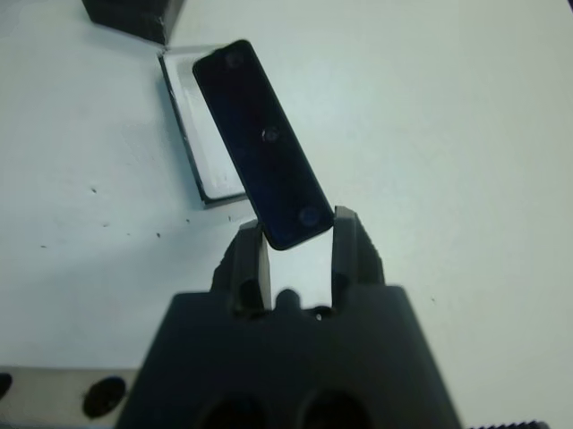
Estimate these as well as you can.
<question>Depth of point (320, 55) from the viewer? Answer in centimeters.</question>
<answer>That's 23 centimeters.</answer>
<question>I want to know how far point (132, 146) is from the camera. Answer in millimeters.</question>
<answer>Roughly 180 millimeters from the viewpoint.</answer>
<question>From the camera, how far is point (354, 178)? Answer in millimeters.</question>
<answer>Roughly 228 millimeters from the viewpoint.</answer>
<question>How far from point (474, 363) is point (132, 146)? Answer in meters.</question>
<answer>About 0.34 meters.</answer>
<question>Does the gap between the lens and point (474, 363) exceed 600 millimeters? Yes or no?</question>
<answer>no</answer>
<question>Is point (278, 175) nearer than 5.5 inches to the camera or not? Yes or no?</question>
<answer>yes</answer>
